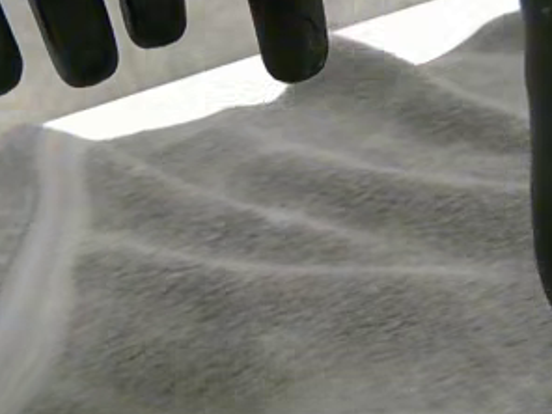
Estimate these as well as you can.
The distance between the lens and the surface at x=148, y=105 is 67.2 centimeters.
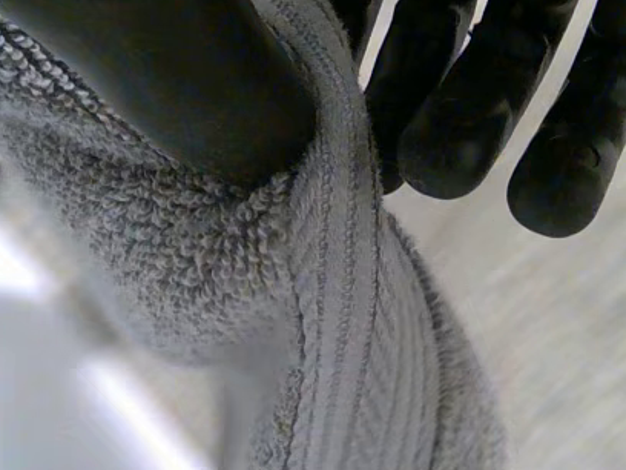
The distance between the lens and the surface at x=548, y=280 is 53.9 centimeters.
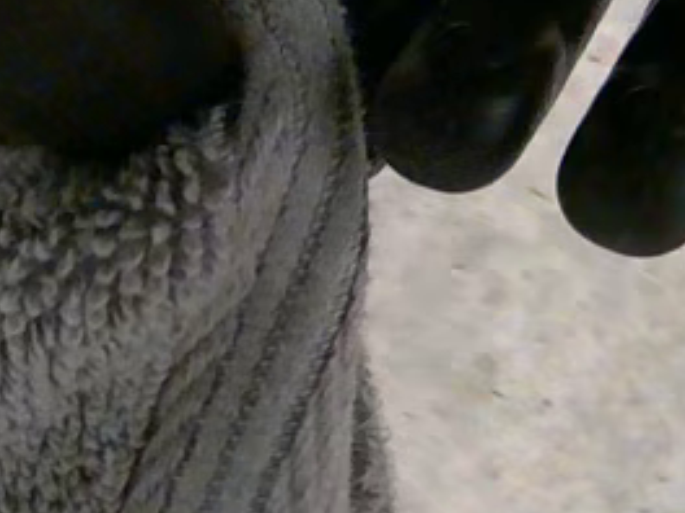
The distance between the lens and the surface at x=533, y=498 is 67.2 centimeters.
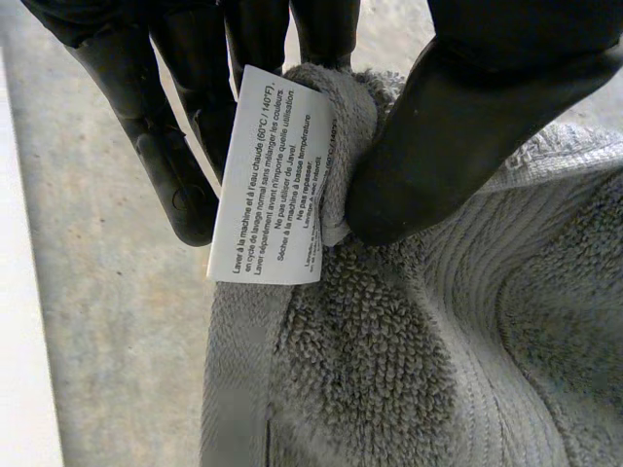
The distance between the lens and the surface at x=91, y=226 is 64.1 centimeters.
